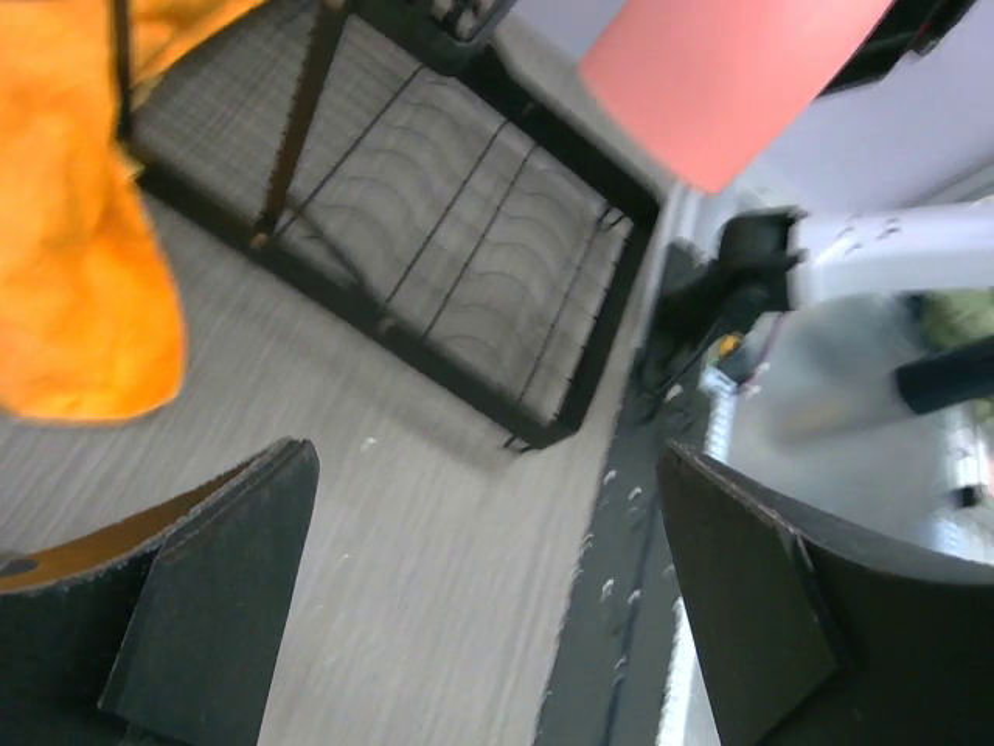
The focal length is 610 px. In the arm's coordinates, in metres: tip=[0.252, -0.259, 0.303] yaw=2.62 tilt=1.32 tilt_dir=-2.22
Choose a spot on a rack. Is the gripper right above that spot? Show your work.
Rack: pixel (423, 201)
Where the gripper would land: (292, 570)
Offset right in the picture ≈ 0.065 m
Offset up in the picture ≈ 0.294 m
Picture right, in the arm's axes = (cos(yaw), sin(yaw)) = (cos(2.62), sin(2.62)) = (-0.867, 0.498)
Picture up, in the arm's axes = (-sin(yaw), cos(yaw)) = (-0.498, -0.867)
Move = offset right · picture right + offset up · picture up = 0.065 · (-0.867, 0.498) + 0.294 · (-0.498, -0.867) = (-0.203, -0.223) m
Goal = tip + move = (0.252, -0.259) + (-0.203, -0.223) = (0.049, -0.482) m
Length of the move = √((-0.203)² + (-0.223)²) = 0.302 m
Lined up (within 0.02 m)? 0.302 ≥ 0.02, so no
